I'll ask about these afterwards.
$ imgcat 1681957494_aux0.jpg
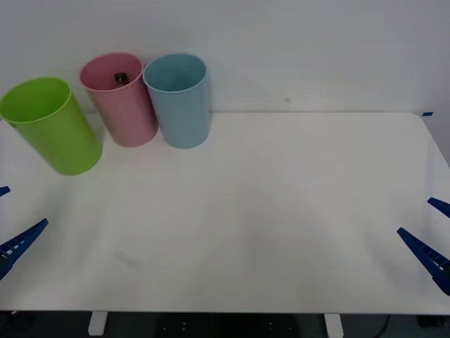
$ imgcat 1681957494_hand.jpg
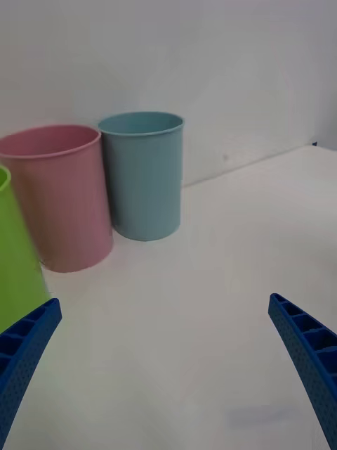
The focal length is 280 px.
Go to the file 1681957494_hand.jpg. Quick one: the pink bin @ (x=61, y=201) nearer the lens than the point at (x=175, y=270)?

Yes.

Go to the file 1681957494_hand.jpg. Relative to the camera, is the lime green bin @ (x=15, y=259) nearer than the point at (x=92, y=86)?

Yes.

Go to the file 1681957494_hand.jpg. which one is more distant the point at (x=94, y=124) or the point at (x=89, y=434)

The point at (x=94, y=124).

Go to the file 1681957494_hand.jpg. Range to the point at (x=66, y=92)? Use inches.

~19.6 inches.

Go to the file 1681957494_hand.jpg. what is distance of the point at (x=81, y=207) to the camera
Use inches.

~17.6 inches.

